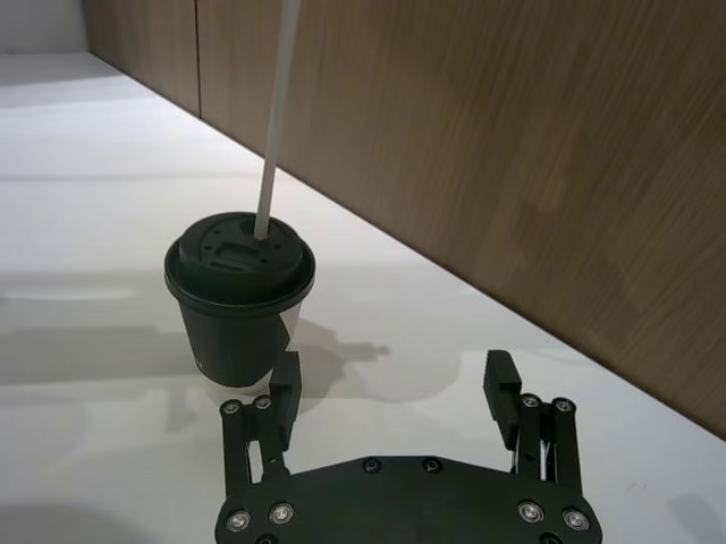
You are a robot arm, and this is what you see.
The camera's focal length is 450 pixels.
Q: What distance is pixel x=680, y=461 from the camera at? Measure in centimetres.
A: 32.9 cm.
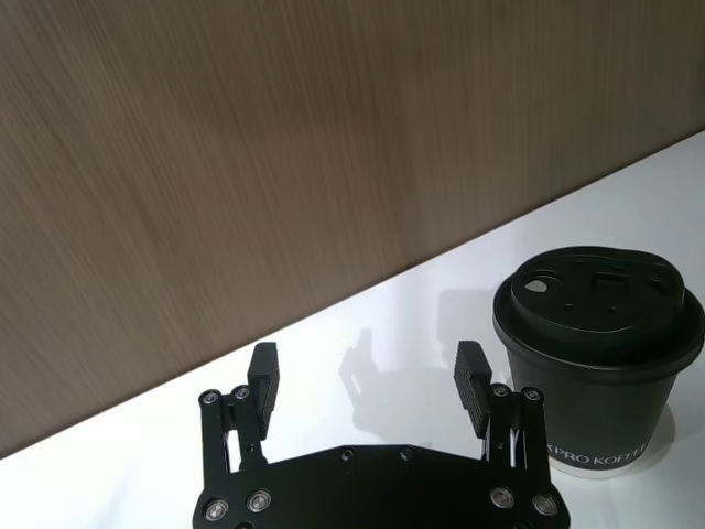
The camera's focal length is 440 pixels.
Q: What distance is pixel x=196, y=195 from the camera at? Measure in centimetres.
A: 33.4 cm.
